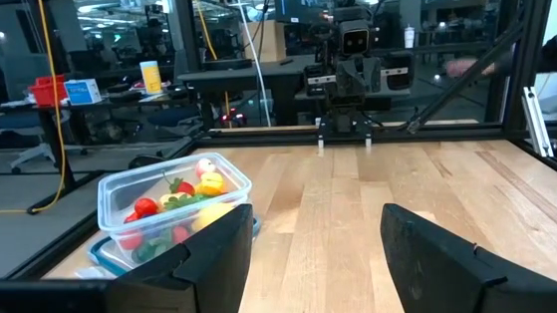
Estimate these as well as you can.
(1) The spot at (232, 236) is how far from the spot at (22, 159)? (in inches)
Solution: 164.2
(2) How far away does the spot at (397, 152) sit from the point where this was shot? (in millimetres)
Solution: 658
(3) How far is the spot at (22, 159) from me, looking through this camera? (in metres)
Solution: 3.349
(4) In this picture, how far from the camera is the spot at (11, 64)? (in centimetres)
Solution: 335.5
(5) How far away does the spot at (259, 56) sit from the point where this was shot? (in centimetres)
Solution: 118.8
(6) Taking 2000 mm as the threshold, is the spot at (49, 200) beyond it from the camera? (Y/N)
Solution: Y
